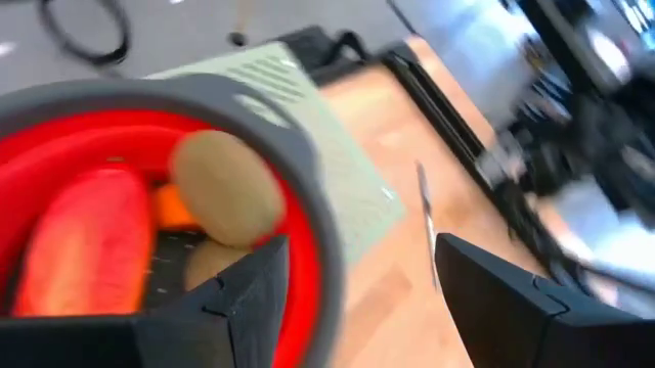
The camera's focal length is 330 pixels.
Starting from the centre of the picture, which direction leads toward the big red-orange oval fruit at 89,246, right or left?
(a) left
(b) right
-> (a) left
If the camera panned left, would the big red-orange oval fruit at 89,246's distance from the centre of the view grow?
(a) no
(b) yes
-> (a) no
